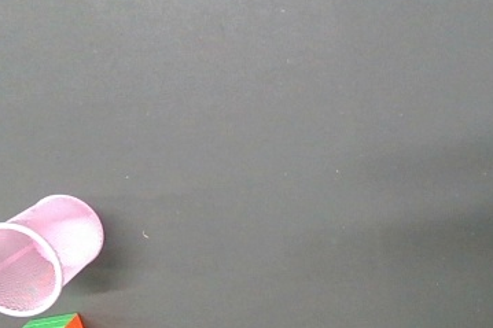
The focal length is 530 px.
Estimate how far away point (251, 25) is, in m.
0.48
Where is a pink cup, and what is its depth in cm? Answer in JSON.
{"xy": [21, 261], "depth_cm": 52.3}
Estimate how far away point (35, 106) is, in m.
0.52
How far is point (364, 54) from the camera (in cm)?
48.0
